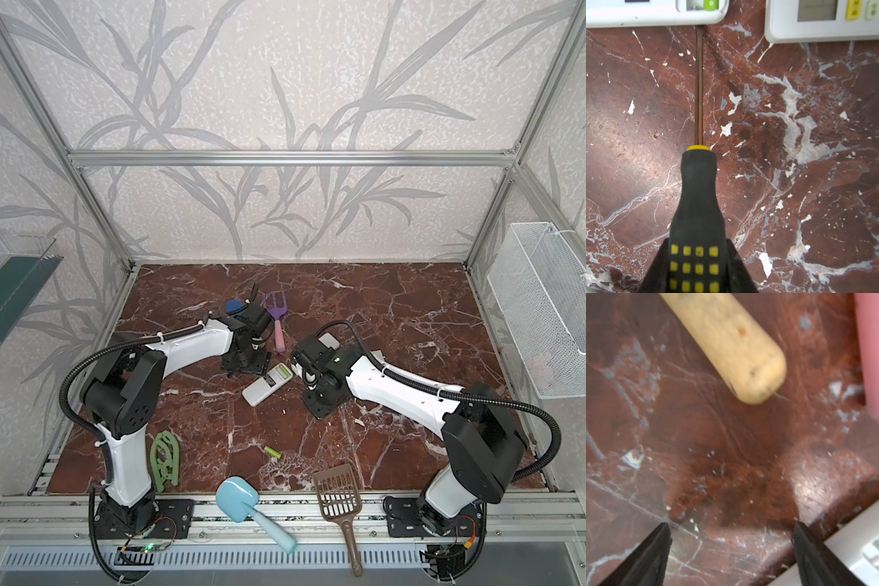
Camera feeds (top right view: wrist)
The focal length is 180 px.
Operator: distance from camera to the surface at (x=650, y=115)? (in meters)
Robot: 0.140
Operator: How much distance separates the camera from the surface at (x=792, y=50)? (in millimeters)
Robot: 148
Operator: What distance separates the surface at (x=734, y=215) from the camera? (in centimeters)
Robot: 17.1
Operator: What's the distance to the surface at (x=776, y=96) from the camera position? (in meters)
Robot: 0.153
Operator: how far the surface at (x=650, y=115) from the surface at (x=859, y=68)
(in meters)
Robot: 0.168
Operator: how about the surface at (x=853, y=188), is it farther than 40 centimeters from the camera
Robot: no
